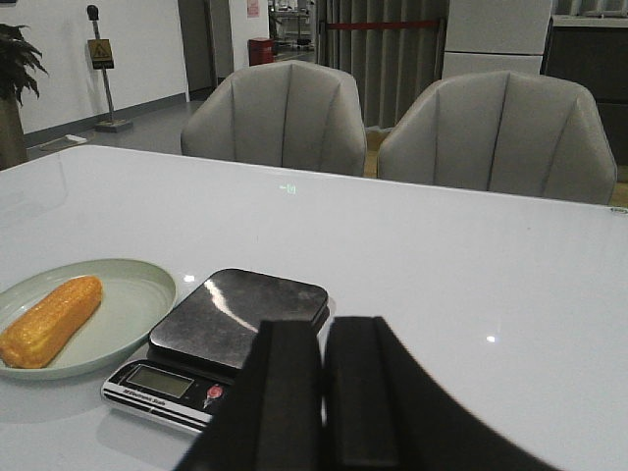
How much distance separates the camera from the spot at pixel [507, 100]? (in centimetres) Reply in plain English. Looking through the camera, the spot at pixel [507, 100] is about 109.3 cm away.
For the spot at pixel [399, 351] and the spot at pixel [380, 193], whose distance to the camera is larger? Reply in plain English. In terms of distance to the camera, between the spot at pixel [399, 351] and the spot at pixel [380, 193] the larger belongs to the spot at pixel [380, 193].
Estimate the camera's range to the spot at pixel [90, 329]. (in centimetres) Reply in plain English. The camera sees the spot at pixel [90, 329] at a depth of 50.0 cm.
